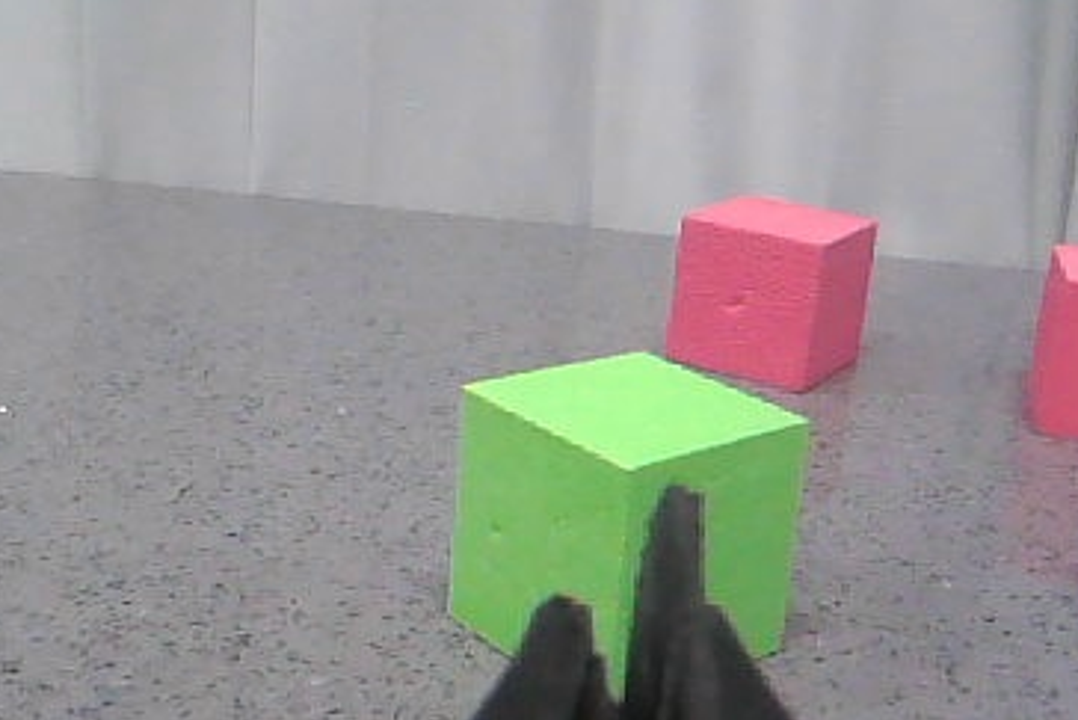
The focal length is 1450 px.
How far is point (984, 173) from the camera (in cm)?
78.1
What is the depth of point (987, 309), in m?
0.704
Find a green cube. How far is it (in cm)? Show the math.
Pixel: (573, 448)
Opposite edges: (456, 502), (796, 525)
Apparent span = √((796 - 456)² + (525 - 502)²) = 341 px
True span ≈ 8.2 cm
Distance = focal length · true span / apparent span = 1450 · 8.2 / 341 = 34.9 cm
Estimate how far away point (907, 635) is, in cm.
37.7
